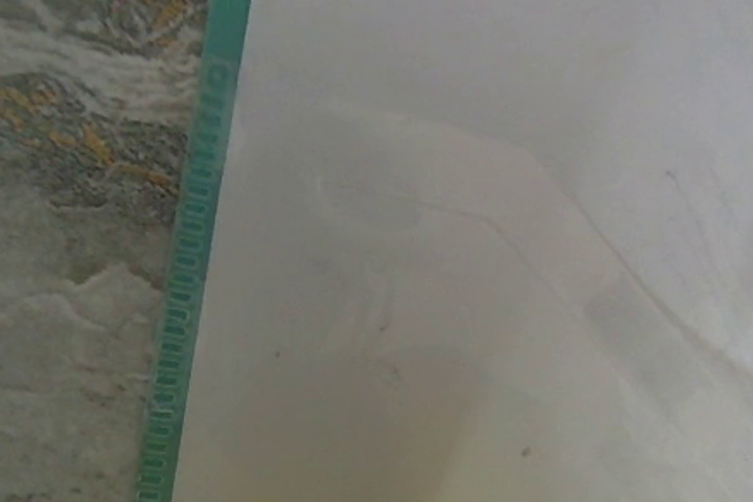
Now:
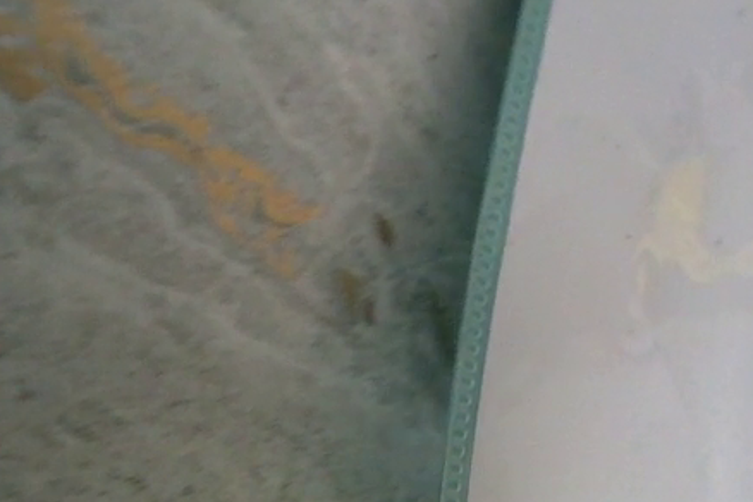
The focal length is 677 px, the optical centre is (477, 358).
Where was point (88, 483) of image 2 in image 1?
out of view
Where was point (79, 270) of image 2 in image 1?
out of view
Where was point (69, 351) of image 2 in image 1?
out of view
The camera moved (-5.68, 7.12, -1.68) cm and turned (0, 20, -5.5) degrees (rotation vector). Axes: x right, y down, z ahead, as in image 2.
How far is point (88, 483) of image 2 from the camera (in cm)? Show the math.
In image 1: out of view, so can't triangulate
Depth by eye ≈ 7.3 cm
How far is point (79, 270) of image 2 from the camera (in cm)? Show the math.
In image 1: out of view, so can't triangulate
Depth by eye ≈ 6.8 cm
